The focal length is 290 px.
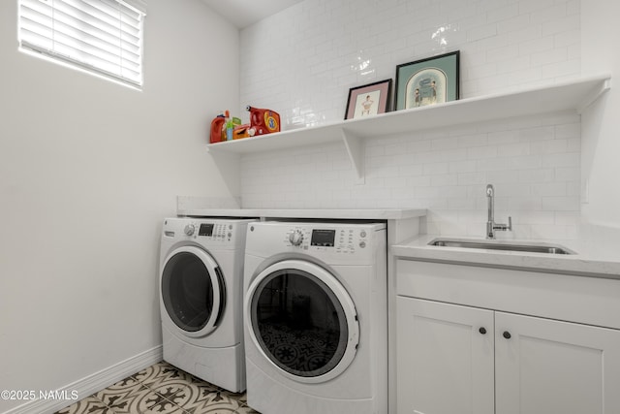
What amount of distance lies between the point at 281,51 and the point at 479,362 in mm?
2534

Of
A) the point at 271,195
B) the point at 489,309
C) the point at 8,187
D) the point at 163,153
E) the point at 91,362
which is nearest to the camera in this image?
the point at 489,309

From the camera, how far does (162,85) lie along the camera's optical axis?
81.2 inches

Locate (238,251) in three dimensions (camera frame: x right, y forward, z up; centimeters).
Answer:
(-39, 161, -25)

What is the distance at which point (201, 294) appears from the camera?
1692 mm

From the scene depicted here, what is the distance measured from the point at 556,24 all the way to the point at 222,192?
2.43 metres

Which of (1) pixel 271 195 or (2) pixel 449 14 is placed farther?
(1) pixel 271 195

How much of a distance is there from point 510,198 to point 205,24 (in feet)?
8.44

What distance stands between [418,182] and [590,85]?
903 millimetres

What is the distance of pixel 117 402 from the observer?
1.57m

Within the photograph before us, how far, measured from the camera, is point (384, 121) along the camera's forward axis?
174cm

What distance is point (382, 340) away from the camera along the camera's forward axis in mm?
1318

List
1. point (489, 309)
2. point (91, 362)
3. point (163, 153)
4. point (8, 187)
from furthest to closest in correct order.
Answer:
point (163, 153) > point (91, 362) > point (8, 187) > point (489, 309)

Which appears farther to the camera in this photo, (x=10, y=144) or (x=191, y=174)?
(x=191, y=174)

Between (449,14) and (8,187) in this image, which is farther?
(449,14)

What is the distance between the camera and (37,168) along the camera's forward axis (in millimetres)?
1481

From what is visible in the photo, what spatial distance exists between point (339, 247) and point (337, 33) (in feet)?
5.88

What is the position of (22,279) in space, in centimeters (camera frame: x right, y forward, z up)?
(-141, 143, -36)

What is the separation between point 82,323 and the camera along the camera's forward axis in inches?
64.5

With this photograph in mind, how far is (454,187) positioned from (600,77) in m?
0.79

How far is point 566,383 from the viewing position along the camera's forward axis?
1055mm

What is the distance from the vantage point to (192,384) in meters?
1.74

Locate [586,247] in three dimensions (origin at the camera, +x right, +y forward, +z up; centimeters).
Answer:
(119, 126, -17)
